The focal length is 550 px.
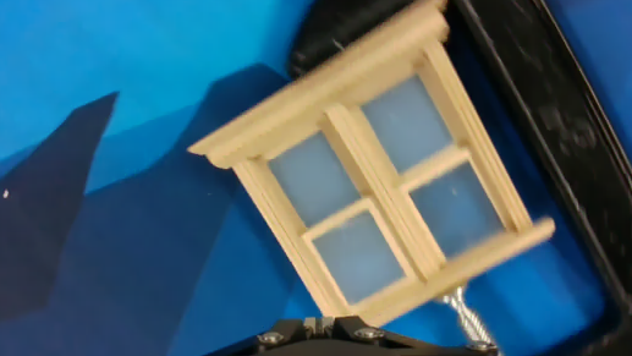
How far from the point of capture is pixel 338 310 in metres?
0.33

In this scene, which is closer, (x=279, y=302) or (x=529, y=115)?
(x=529, y=115)

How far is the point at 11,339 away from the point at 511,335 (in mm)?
317

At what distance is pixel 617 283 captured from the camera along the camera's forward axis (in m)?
0.32

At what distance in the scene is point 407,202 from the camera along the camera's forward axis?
1.057ft

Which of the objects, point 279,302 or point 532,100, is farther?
point 279,302

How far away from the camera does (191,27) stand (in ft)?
1.04

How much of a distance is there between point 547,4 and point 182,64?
0.20 metres

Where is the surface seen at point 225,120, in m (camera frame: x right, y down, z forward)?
(-0.053, -0.034, 0.325)

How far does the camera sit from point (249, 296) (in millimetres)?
345

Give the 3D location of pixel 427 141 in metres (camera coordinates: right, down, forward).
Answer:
(0.065, -0.021, 0.321)

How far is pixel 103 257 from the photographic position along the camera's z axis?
1.129 ft

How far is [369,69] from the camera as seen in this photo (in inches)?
11.75

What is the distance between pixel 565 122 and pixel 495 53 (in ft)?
0.18

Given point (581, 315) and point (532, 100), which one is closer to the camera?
point (532, 100)

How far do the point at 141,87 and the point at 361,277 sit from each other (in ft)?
0.56

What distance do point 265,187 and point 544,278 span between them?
17.9 centimetres

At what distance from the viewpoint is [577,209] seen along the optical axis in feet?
1.04

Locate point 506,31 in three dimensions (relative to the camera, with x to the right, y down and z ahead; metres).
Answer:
(0.103, -0.079, 0.299)

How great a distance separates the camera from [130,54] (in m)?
0.32

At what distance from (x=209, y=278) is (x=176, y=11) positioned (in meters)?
0.16
